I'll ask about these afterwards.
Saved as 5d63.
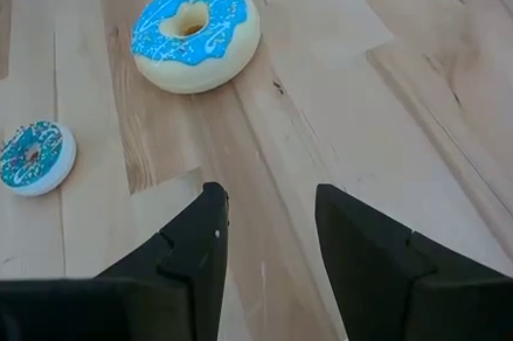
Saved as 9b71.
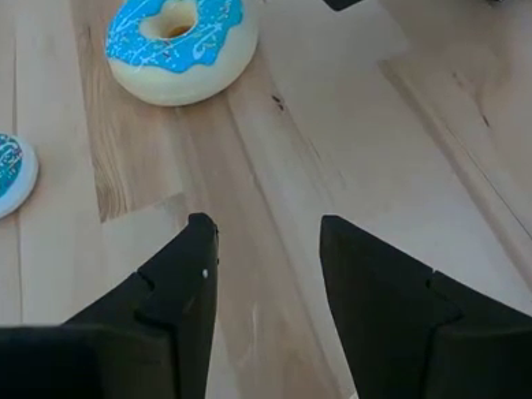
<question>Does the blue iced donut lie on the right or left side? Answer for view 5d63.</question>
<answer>Left</answer>
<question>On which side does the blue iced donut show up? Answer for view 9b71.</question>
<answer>Left</answer>
